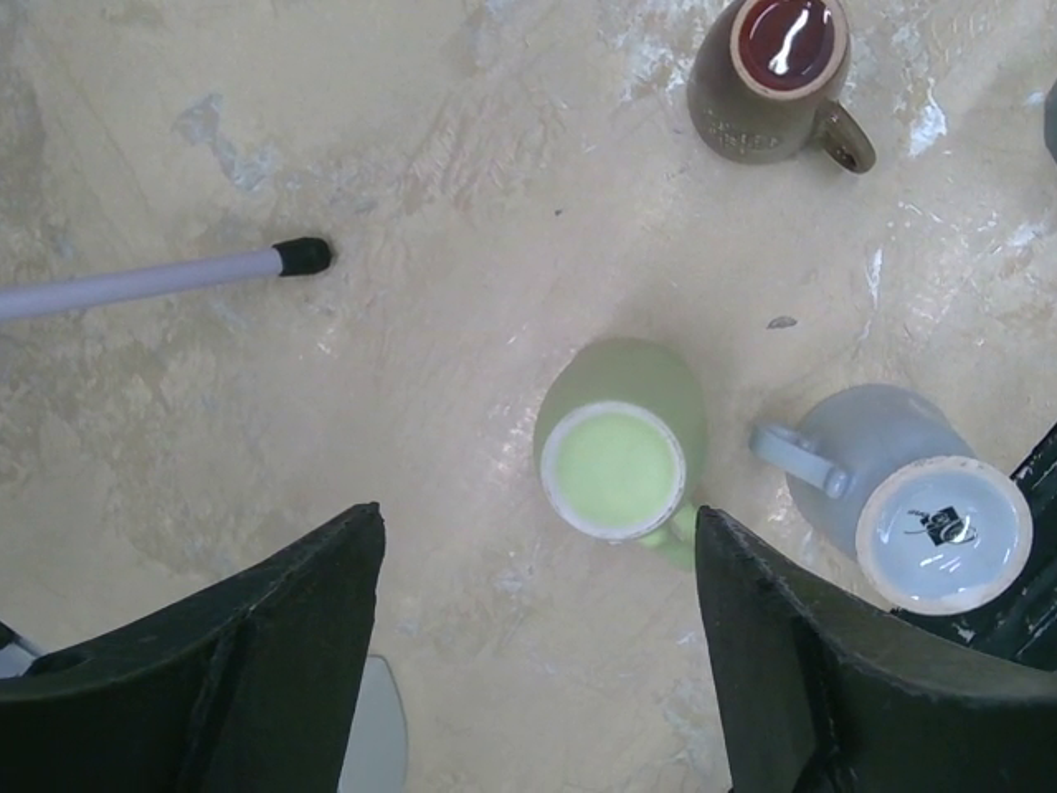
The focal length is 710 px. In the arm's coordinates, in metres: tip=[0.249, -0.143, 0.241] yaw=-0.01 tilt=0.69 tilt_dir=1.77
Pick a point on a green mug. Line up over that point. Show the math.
Green mug: at (616, 446)
Going straight down, the gripper lands at: (606, 409)
Offset right in the picture ≈ 0.004 m
Offset up in the picture ≈ -0.014 m
Picture right, in the arm's axes = (cos(yaw), sin(yaw)) = (cos(-0.01), sin(-0.01)) = (1.000, -0.010)
Picture up, in the arm's axes = (-sin(yaw), cos(yaw)) = (0.010, 1.000)
Move = offset right × picture right + offset up × picture up = 0.004 × (1.000, -0.010) + (-0.014) × (0.010, 1.000) = (0.004, -0.014) m
Goal = tip + move = (0.249, -0.143) + (0.004, -0.014) = (0.253, -0.157) m
Length of the move = √(0.004² + (-0.014)²) = 0.015 m
Lined up before moving (within 0.02 m)? 0.015 < 0.02, so yes
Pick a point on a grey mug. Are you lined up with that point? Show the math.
Grey mug: at (924, 496)
Going straight down, the gripper lands at: (606, 409)
Offset right in the picture ≈ 0.124 m
Offset up in the picture ≈ -0.032 m
Picture right, in the arm's axes = (cos(yaw), sin(yaw)) = (cos(-0.01), sin(-0.01)) = (1.000, -0.010)
Picture up, in the arm's axes = (-sin(yaw), cos(yaw)) = (0.010, 1.000)
Move = offset right × picture right + offset up × picture up = 0.124 × (1.000, -0.010) + (-0.032) × (0.010, 1.000) = (0.124, -0.033) m
Goal = tip + move = (0.249, -0.143) + (0.124, -0.033) = (0.373, -0.176) m
Length of the move = √(0.124² + (-0.033)²) = 0.128 m
Lined up (within 0.02 m)? 0.128 ≥ 0.02, so no
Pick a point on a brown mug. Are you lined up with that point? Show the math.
Brown mug: at (773, 73)
Going straight down, the gripper lands at: (606, 409)
Offset right in the picture ≈ 0.057 m
Offset up in the picture ≈ 0.125 m
Picture right, in the arm's axes = (cos(yaw), sin(yaw)) = (cos(-0.01), sin(-0.01)) = (1.000, -0.010)
Picture up, in the arm's axes = (-sin(yaw), cos(yaw)) = (0.010, 1.000)
Move = offset right × picture right + offset up × picture up = 0.057 × (1.000, -0.010) + 0.125 × (0.010, 1.000) = (0.058, 0.124) m
Goal = tip + move = (0.249, -0.143) + (0.058, 0.124) = (0.307, -0.019) m
Length of the move = √(0.058² + 0.124²) = 0.137 m
Lined up (within 0.02 m)? 0.137 ≥ 0.02, so no
